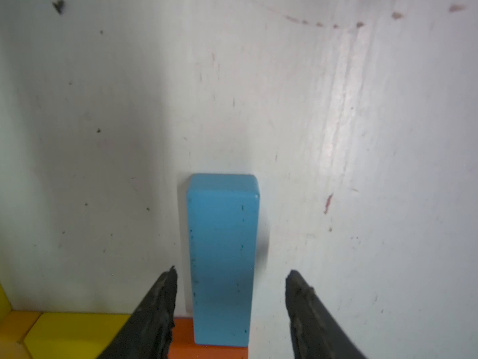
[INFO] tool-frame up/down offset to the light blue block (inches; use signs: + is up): 0.2
